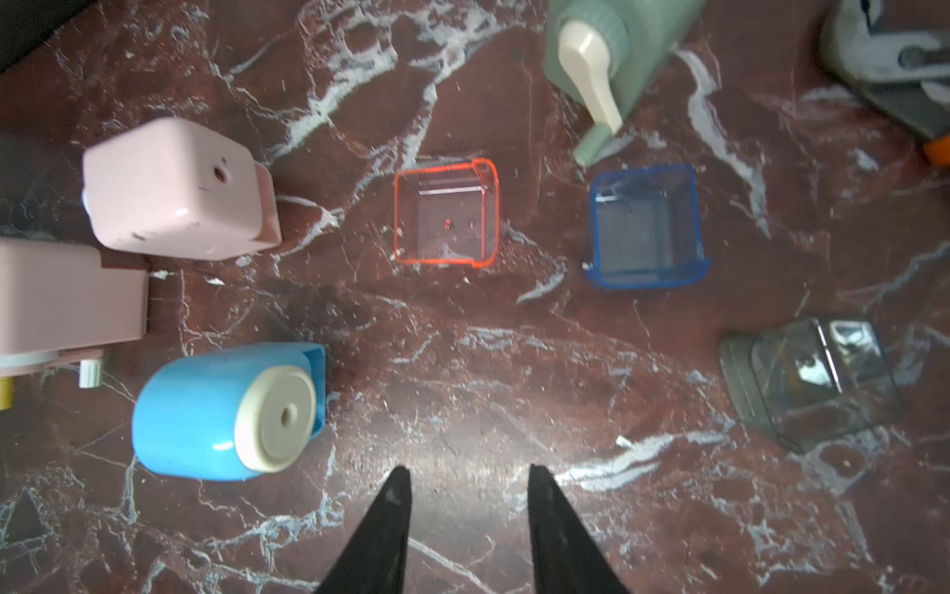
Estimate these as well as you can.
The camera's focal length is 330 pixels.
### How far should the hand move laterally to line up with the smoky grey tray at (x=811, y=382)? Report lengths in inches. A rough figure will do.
7 in right.

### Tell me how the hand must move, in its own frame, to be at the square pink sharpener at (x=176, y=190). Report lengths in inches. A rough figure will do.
6 in left, then 2 in up, then 4 in forward.

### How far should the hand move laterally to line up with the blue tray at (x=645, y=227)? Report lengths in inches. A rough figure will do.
4 in right.

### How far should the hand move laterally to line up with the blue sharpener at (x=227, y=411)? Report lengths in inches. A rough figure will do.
4 in left.

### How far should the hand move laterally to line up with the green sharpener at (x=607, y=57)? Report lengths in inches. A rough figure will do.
2 in right.

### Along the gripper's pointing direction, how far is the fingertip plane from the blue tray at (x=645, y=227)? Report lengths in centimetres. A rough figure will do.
13 cm.

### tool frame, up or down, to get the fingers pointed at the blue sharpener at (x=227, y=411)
Down.

